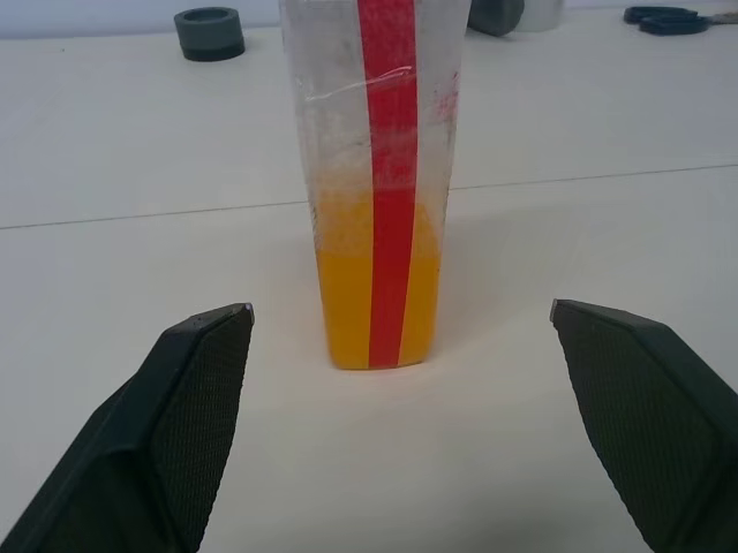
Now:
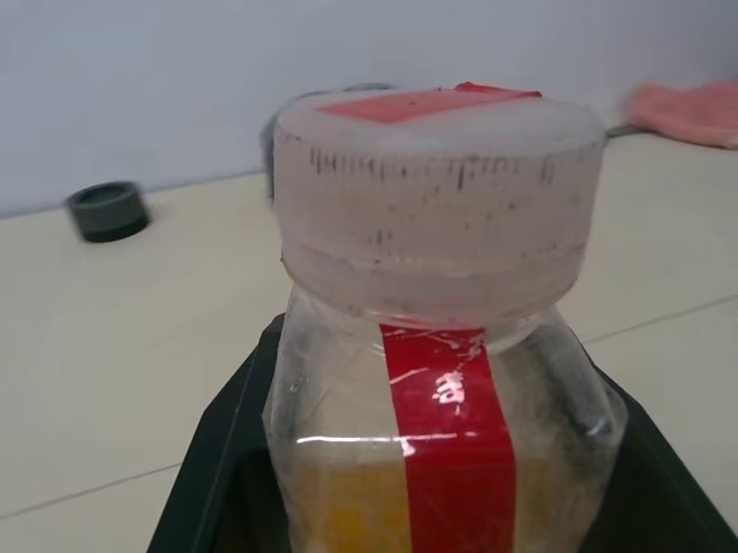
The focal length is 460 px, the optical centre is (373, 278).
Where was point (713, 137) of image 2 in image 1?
out of view
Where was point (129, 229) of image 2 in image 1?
[228, 53]
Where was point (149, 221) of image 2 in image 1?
[245, 49]
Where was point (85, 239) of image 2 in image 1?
[189, 56]
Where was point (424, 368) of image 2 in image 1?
out of view
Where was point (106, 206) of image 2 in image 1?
[211, 26]
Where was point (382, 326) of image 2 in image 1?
out of view
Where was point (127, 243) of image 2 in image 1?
[225, 64]
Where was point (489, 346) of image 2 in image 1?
out of view
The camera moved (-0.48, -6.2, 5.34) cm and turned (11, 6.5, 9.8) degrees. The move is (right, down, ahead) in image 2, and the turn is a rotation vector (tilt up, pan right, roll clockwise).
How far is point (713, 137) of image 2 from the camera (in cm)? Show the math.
Same point in image 1: out of view, so can't triangulate
Estimated depth ~ 52.4 cm
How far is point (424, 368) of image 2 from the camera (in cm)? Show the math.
Same point in image 1: out of view, so can't triangulate
Estimated depth ~ 5.9 cm
